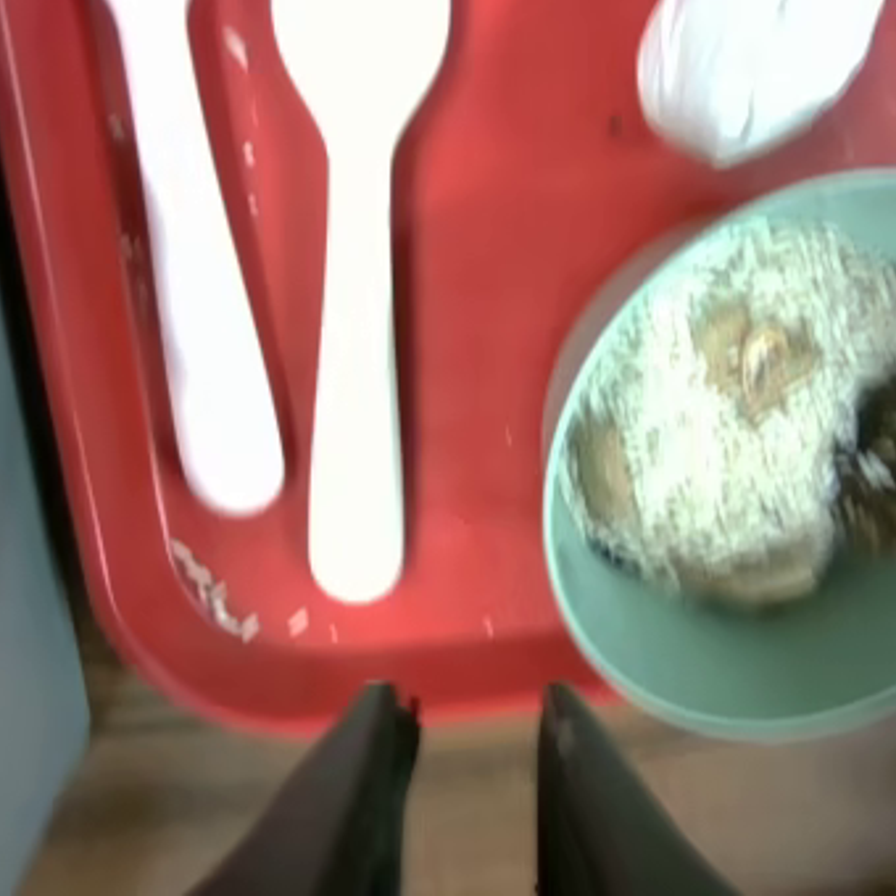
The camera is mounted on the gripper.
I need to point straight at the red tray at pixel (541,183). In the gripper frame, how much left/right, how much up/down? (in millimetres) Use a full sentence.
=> The sideways and vertical offset from the gripper's axis to the red tray at pixel (541,183) is 15 mm right and 38 mm up.
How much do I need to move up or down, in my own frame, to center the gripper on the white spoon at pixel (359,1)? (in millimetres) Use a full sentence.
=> On the wrist cam picture, the white spoon at pixel (359,1) is away from where the fingers aim, vertically, by 73 mm up.
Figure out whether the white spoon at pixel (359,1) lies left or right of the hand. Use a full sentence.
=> With the gripper as reference, the white spoon at pixel (359,1) sits to the left.
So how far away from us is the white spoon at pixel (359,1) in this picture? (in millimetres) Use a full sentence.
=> The picture puts the white spoon at pixel (359,1) at a depth of 166 mm.
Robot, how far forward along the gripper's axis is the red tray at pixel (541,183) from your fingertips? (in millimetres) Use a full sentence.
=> Counting only the direction the gripper points, the red tray at pixel (541,183) is ahead of the jaw tips by 119 mm.
